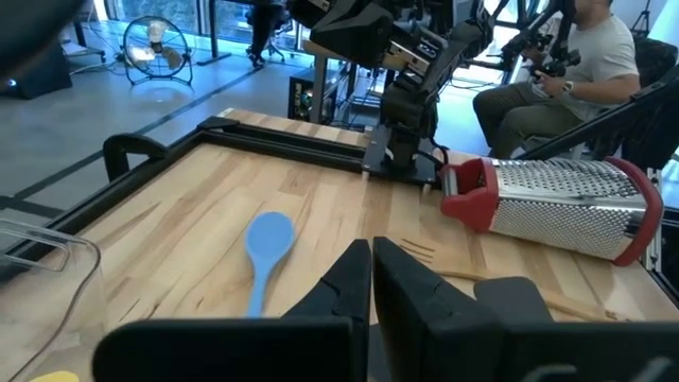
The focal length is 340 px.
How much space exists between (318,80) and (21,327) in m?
1.611

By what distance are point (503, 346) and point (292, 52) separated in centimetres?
475.2

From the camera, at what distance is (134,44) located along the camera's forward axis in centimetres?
330.3

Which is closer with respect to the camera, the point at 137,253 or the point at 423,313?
the point at 423,313

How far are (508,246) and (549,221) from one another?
2.40 inches

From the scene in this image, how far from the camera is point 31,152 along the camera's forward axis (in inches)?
81.98

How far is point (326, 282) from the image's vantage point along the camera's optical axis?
0.074 meters

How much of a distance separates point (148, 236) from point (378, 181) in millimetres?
351

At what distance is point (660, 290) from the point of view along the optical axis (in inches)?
17.22

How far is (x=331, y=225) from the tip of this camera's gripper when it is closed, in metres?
0.364

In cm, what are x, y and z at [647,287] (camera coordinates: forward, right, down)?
(44.0, 39.6, 11.9)

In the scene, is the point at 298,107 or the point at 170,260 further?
the point at 298,107

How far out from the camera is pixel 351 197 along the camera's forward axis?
53.6 cm

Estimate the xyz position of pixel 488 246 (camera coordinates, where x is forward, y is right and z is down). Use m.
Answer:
(0.469, 0.201, 0.071)

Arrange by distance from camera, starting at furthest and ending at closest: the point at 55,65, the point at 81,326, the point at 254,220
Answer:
the point at 55,65, the point at 254,220, the point at 81,326

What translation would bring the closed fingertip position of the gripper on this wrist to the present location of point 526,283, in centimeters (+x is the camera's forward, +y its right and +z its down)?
(25.0, 18.5, 7.5)

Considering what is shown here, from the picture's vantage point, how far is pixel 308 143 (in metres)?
0.654

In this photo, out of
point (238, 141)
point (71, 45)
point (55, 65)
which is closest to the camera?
point (238, 141)

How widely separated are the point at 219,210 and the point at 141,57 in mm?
3582

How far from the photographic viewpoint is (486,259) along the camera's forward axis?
44.8cm

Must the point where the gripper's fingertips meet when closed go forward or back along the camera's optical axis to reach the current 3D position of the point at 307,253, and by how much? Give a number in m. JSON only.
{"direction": "forward", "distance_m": 0.309}

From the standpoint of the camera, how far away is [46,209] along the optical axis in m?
1.675

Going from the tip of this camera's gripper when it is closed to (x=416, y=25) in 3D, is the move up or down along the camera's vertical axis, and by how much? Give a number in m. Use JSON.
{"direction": "up", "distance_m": 0.190}

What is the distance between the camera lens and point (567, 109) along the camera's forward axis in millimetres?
1738

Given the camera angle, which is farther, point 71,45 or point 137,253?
point 71,45

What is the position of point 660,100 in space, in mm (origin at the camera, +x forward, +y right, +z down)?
(468, 439, -130)

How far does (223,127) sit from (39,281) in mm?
392
